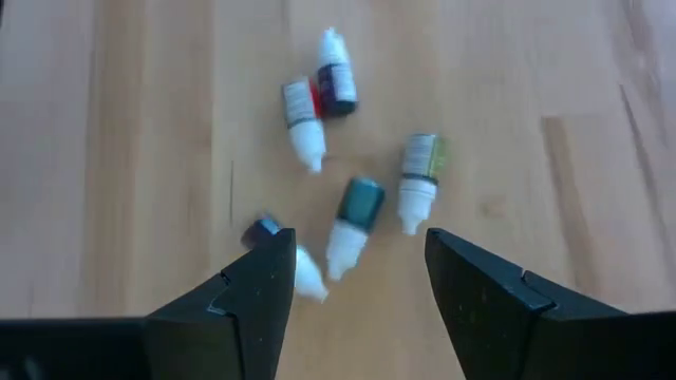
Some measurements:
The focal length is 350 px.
<question>How far must the end effector move forward until its tips are level with the white cap at <349, 238> (mm)?</question>
<answer>43</answer>
<question>how far left-right is the white cap at <349, 238> relative to the hand
Use mm. Use signs: + is right.</question>
<answer>-5</answer>
